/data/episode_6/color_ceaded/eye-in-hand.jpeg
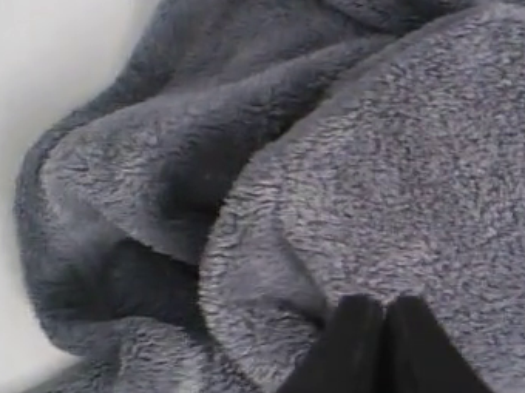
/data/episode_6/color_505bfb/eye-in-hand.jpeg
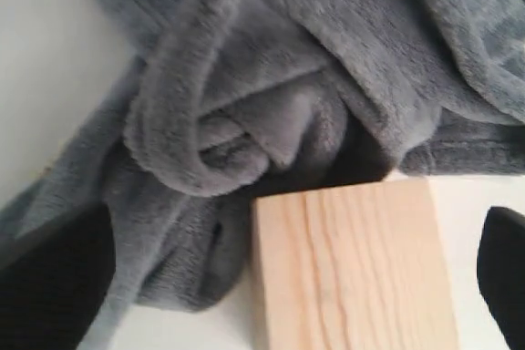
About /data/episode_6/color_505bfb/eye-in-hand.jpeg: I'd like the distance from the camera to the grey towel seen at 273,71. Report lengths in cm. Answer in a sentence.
The camera's distance to the grey towel seen at 273,71 comes out to 18.5 cm.
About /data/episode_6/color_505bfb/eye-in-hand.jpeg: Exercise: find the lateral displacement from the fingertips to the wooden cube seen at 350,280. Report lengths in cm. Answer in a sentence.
The sideways correction needed to align the end effector with the wooden cube seen at 350,280 is 2.3 cm right.
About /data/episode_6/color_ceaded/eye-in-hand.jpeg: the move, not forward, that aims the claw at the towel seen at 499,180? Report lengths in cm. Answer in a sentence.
Before approaching the towel seen at 499,180, the arm must first move 3.3 cm right and 0.1 cm up.
